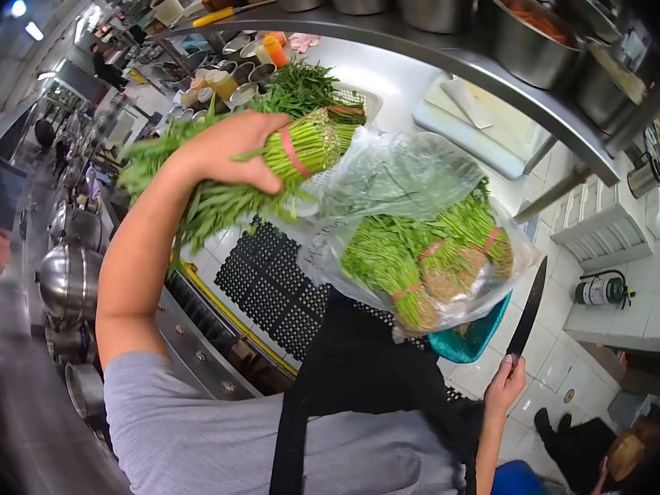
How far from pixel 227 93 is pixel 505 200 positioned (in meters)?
1.042

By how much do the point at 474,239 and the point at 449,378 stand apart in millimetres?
1134

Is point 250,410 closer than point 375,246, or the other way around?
point 250,410

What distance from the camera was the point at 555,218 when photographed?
1209mm

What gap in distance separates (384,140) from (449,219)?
0.809 feet

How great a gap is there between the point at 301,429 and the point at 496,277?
1.838ft

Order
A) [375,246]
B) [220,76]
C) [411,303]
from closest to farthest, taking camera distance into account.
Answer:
[411,303] < [375,246] < [220,76]

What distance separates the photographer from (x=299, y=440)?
0.185 meters

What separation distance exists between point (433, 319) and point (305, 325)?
1.133 m

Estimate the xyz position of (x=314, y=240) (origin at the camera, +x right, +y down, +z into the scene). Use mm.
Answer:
(-33, -14, 537)

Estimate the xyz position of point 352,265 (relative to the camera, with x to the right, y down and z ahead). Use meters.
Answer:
(0.051, 0.040, 0.568)

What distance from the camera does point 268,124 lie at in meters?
0.277

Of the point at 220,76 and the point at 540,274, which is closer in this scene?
the point at 540,274

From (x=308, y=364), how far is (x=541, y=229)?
167.8 cm

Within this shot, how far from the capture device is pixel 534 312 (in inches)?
12.83

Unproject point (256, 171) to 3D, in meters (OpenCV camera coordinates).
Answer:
(-0.086, -0.090, 0.282)

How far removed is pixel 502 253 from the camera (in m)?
0.513

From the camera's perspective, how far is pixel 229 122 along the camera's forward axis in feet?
0.845

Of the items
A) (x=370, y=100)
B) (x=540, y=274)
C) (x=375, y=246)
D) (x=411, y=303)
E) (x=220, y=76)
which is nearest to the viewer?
(x=540, y=274)

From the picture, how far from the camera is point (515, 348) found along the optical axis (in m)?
0.379

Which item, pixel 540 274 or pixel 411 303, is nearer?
pixel 540 274

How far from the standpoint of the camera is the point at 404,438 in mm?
231

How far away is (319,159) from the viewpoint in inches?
11.80
